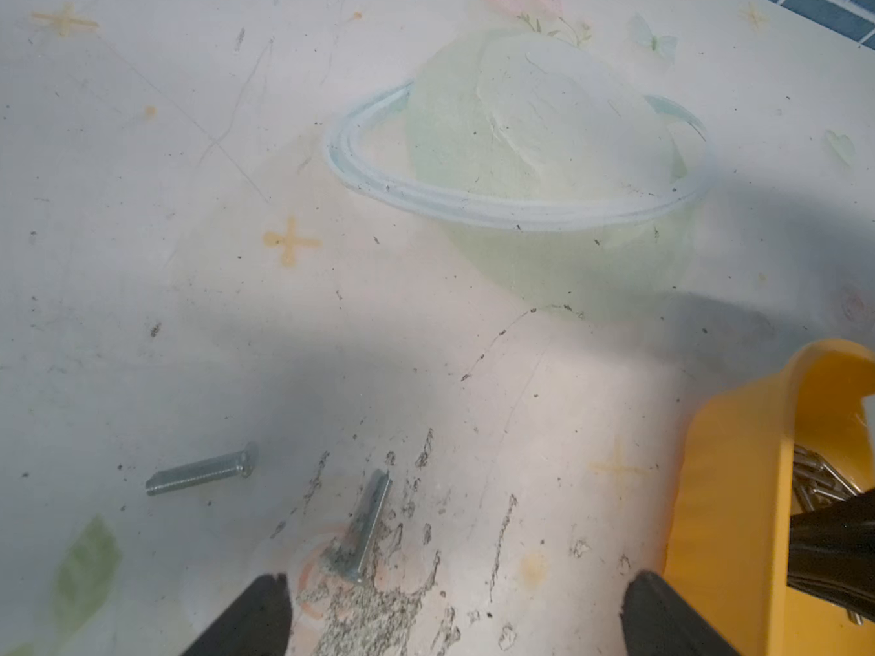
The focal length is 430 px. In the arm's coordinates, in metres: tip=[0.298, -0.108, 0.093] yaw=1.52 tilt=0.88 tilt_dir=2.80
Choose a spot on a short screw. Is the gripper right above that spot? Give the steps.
Short screw: pixel (237, 463)
Where the gripper would land: (382, 547)
Offset right in the picture ≈ -0.056 m
Offset up in the picture ≈ 0.028 m
Picture right, in the arm's axes = (cos(yaw), sin(yaw)) = (cos(1.52), sin(1.52)) = (0.051, 0.999)
Picture up, in the arm's axes = (-sin(yaw), cos(yaw)) = (-0.999, 0.051)
Move = offset right × picture right + offset up × picture up = -0.056 × (0.051, 0.999) + 0.028 × (-0.999, 0.051) = (-0.031, -0.055) m
Goal = tip + move = (0.298, -0.108) + (-0.031, -0.055) = (0.267, -0.163) m
Distance to move = √((-0.031)² + (-0.055)²) = 0.063 m
Lined up (within 0.02 m)? 0.063 ≥ 0.02, so no
